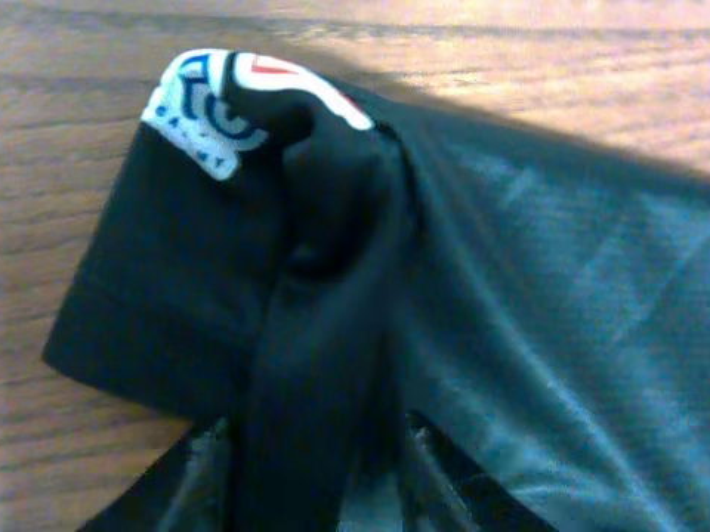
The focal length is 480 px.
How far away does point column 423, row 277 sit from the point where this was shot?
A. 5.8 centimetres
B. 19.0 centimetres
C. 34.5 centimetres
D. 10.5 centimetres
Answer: D
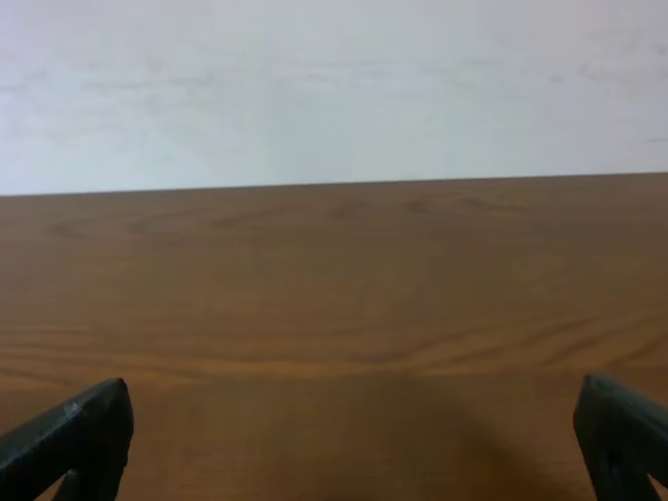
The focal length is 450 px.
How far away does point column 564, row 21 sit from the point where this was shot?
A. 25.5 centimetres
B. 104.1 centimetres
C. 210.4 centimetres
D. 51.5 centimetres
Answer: D
